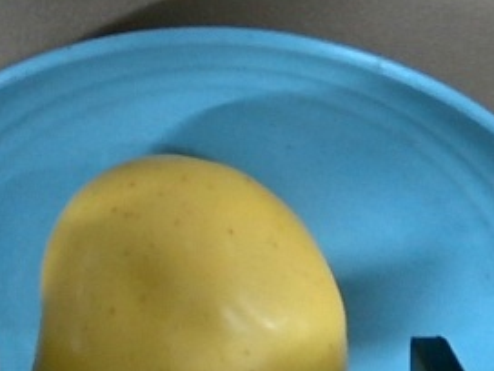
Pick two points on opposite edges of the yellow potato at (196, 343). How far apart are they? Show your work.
Real span ≈ 6.2 cm
Edge pixels: (39, 343), (347, 343)
Apparent span = 347 - 39 = 308 px
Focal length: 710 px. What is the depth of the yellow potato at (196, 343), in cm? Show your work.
Depth = focal length · real span / apparent span = 710 · 6.2 / 308 = 14.3 cm
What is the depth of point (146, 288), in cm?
13.4
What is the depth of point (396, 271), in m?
0.18
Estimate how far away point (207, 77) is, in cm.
15.8
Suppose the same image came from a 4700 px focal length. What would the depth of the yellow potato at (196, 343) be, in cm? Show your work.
Depth = focal length · real span / apparent span = 4700 · 6.2 / 308 = 94.6 cm
